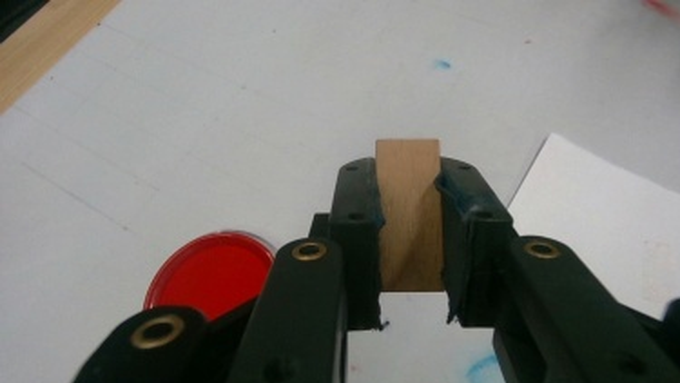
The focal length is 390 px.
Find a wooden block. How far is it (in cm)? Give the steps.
Position in the image: (407, 157)
Opposite edges: (407, 139), (411, 288)
Size in the image = sqrt((411 - 407)^2 + (288 - 139)^2) = 149 px
True size: about 3.9 cm
Distance = focal length * true size / size in the image = 390 * 3.9 / 149 = 10.2 cm
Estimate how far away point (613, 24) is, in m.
0.261
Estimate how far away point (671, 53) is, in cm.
24.8
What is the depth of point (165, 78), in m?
0.281
